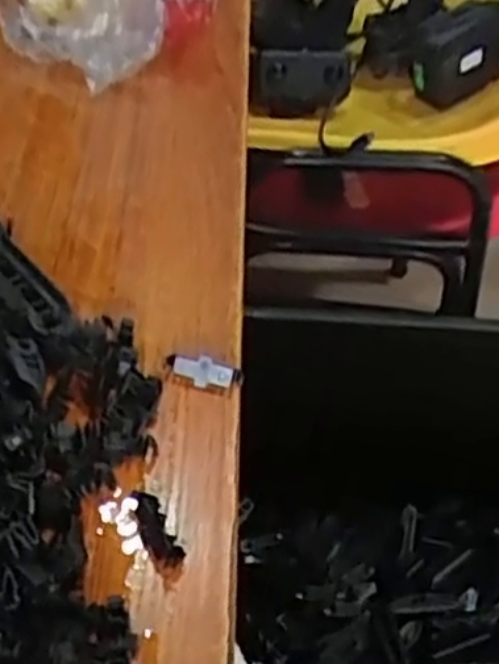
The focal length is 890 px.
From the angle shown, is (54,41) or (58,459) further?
(54,41)

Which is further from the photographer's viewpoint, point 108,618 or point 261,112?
point 261,112

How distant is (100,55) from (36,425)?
0.967 feet

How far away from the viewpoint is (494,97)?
100.8 centimetres

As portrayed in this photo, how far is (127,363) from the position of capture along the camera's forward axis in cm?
39.7

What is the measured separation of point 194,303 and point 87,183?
0.354 feet

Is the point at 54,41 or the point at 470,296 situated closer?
the point at 54,41

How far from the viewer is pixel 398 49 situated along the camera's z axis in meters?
1.04

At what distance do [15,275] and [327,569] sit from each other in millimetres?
595

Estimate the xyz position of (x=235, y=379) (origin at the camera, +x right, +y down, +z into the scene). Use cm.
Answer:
(-0.6, 2.2, 40.0)

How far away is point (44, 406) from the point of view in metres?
0.37

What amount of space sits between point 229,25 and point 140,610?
0.44m

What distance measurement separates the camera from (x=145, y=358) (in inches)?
16.11

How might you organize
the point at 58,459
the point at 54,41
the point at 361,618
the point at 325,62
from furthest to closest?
1. the point at 325,62
2. the point at 361,618
3. the point at 54,41
4. the point at 58,459

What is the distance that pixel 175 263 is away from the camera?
473 mm

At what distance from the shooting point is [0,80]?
57.9 cm

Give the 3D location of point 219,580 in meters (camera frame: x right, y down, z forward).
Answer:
(-0.010, 0.094, 0.329)

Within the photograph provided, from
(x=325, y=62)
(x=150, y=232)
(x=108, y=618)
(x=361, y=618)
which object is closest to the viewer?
(x=108, y=618)

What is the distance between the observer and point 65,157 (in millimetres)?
523

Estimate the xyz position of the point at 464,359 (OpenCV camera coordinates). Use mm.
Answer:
(214, 33, 956)

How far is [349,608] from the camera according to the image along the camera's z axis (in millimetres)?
881

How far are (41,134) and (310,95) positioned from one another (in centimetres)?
49.3

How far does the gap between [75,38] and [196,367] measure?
277 mm
